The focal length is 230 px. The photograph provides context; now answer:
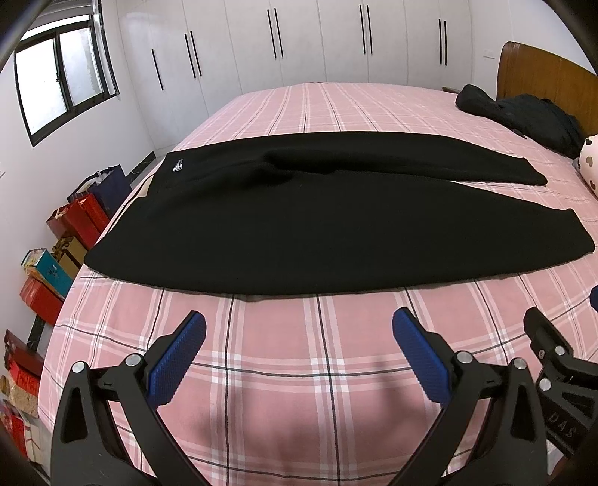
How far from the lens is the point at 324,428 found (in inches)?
4.98

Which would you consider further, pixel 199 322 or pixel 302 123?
pixel 302 123

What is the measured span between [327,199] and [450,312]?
0.21 meters

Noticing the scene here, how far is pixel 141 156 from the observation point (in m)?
2.00

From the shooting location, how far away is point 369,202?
0.29m

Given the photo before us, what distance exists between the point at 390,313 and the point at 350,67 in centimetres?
220.7

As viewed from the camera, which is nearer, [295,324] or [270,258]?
[295,324]

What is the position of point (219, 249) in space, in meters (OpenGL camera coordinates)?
(-0.090, -0.007, -0.253)

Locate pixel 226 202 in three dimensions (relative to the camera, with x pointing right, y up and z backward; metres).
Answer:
(-0.104, 0.060, -0.319)

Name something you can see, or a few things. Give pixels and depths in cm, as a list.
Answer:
- pink plaid bed (299, 374): 16.0 cm
- small white logo (178, 165): 43.8 cm

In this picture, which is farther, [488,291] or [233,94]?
[233,94]

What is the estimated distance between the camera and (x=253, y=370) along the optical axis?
0.531 ft

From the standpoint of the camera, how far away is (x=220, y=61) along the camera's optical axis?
5.022ft

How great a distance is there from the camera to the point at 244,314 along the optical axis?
19.8 centimetres

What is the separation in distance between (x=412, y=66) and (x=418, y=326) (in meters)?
2.46

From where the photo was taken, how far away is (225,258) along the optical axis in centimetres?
24.4

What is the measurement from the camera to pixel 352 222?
266 millimetres

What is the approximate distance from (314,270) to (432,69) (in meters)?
2.52
